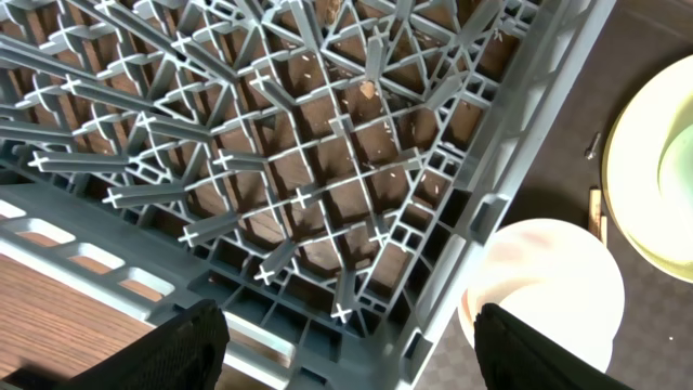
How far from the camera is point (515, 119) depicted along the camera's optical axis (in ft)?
0.762

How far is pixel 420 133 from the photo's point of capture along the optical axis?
0.298 metres

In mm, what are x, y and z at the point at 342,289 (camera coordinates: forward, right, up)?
(248, -5, -66)

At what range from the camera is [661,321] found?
300 mm

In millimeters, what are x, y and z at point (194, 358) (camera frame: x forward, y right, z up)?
(82, -36, -38)

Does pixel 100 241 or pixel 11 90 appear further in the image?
pixel 11 90

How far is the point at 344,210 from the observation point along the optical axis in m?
0.305

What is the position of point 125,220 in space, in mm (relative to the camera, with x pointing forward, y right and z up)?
(302, -194, -22)

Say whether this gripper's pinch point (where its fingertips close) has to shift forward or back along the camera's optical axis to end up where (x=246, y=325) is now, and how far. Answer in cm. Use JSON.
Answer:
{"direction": "forward", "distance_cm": 15.5}

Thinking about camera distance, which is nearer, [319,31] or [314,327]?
[319,31]

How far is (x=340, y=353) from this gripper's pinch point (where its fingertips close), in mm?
194

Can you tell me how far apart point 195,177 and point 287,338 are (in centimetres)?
15.9

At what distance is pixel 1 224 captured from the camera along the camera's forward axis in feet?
0.751

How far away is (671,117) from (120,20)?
41.9cm

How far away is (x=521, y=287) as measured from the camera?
29.3 centimetres

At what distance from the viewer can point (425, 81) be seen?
0.282m

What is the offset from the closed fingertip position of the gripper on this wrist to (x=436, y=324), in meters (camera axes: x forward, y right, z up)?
(0.115, 0.053, -0.043)

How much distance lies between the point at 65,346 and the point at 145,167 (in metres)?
0.192

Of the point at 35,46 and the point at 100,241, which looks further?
the point at 35,46

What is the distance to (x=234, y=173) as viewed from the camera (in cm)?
29.7

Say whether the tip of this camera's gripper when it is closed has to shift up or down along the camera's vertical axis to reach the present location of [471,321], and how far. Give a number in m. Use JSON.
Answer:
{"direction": "down", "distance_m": 0.061}

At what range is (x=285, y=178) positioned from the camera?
30.5 centimetres

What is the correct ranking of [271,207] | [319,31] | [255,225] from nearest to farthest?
[319,31]
[271,207]
[255,225]

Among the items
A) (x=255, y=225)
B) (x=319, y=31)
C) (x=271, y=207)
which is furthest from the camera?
(x=255, y=225)

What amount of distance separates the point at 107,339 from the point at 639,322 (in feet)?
1.565

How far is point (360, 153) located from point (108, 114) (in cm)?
21.8

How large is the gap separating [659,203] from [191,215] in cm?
39.5
